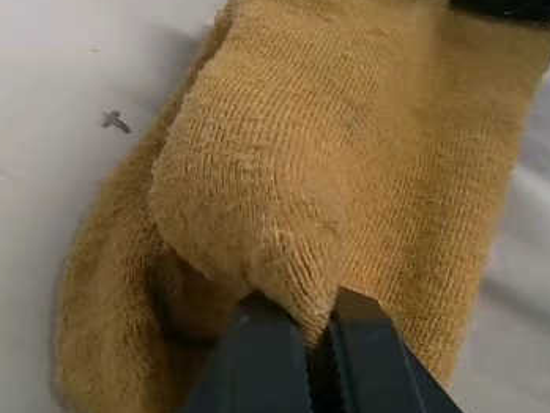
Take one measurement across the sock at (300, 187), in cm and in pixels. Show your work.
Actual size ≈ 8.3 cm
Endpoints: (142, 137), (491, 247)
Size in the image = √((491 − 142)² + (247 − 137)²) = 366 px
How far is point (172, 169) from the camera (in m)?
0.104
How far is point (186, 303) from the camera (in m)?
0.107
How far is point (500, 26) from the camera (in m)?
0.182
